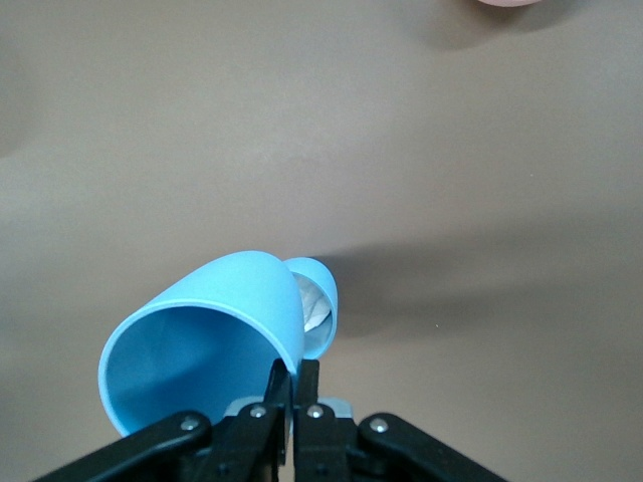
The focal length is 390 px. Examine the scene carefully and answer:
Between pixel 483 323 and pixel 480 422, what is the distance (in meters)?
0.108

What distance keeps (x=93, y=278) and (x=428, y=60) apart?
411 mm

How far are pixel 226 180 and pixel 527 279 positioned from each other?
311mm

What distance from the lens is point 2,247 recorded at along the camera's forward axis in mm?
431

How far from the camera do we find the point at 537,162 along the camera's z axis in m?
0.355

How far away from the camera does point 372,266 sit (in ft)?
1.273

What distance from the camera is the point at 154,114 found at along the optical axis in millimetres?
388

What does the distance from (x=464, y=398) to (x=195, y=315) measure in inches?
12.11

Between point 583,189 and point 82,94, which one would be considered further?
point 82,94

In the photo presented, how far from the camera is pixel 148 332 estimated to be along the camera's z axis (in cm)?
17.8

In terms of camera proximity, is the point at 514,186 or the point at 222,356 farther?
the point at 514,186

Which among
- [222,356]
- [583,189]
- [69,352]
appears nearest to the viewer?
[222,356]

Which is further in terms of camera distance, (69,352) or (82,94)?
(69,352)

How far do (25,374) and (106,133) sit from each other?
0.303m

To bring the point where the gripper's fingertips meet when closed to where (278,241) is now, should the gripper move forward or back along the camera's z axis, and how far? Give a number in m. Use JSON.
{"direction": "forward", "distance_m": 0.231}

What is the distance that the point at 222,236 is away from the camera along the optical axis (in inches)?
15.75

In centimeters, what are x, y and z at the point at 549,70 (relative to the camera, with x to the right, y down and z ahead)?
(20.0, -15.3, 34.2)

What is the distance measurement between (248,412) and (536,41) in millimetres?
382

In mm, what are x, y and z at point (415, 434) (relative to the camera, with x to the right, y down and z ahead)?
(25, 52, 106)

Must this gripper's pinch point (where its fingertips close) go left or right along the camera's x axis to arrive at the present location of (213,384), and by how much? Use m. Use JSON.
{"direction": "left", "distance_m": 0.045}

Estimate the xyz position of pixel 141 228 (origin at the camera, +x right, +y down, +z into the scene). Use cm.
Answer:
(-19.3, -1.5, 40.9)

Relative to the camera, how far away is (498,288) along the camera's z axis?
0.377m

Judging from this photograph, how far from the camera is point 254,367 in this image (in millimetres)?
213

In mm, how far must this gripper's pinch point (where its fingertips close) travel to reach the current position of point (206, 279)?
58

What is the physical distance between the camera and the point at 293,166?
0.381 m

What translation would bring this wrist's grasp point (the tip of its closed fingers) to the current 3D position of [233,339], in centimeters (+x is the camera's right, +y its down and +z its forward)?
(-4.2, -0.3, 6.3)

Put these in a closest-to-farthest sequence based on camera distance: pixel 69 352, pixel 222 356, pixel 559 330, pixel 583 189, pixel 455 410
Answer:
pixel 222 356, pixel 583 189, pixel 559 330, pixel 455 410, pixel 69 352
